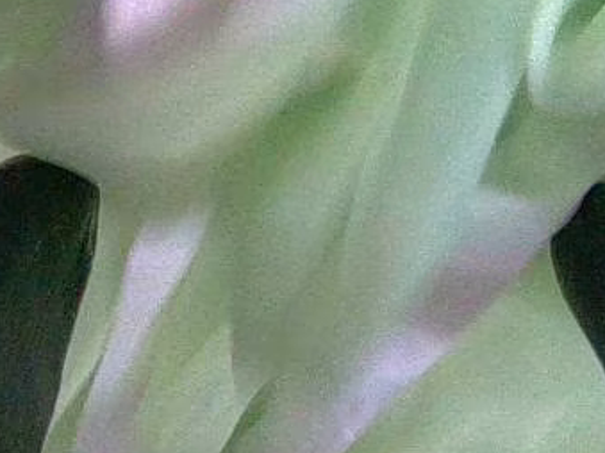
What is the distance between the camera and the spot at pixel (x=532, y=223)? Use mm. I'd say 91 mm.
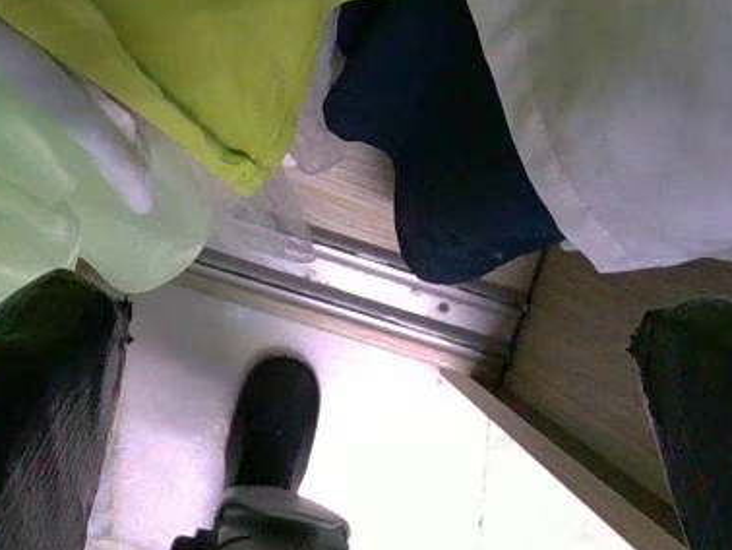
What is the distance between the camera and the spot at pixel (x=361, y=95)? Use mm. I'd say 346 mm.
